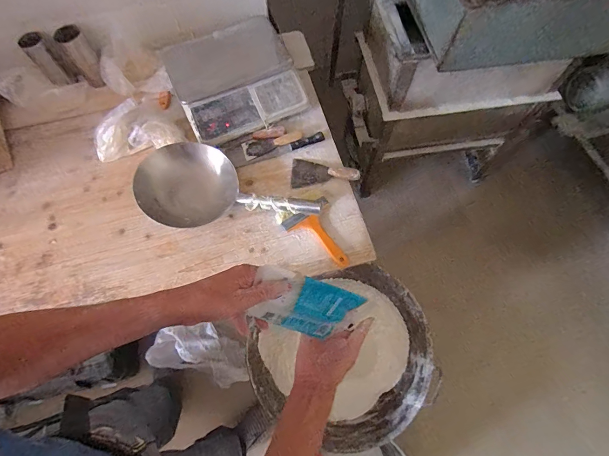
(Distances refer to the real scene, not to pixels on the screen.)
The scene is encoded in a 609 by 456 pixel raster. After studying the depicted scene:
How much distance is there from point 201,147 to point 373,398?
823mm

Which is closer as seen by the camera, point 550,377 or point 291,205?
point 291,205

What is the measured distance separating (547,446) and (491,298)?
669 millimetres

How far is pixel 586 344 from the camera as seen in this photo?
1560 mm

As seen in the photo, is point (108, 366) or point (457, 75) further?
point (108, 366)

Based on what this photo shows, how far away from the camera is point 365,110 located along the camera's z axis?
4.268 ft

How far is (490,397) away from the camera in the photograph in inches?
62.22

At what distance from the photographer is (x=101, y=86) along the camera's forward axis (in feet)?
3.161

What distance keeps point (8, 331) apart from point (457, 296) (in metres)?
1.907

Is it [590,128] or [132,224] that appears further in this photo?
[590,128]

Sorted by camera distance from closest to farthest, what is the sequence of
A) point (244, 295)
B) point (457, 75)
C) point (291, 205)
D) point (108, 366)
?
point (244, 295) → point (291, 205) → point (457, 75) → point (108, 366)

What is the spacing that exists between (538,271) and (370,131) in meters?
1.215

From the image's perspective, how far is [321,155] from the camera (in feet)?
2.907

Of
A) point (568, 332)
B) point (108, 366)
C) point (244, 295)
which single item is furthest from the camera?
point (568, 332)

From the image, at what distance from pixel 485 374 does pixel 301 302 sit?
5.356ft

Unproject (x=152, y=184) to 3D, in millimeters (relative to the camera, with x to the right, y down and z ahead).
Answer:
(-355, -102, 777)

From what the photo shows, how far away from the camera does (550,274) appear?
172.7cm

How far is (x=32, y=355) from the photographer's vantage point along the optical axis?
354 millimetres

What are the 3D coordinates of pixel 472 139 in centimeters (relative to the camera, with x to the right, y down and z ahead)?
(71.0, -37.2, 140.7)

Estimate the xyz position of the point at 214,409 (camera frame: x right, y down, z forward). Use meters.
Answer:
(-0.322, 0.652, 1.199)

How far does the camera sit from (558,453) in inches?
54.76

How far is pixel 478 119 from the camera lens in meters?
1.261

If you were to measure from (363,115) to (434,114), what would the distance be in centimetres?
26.9
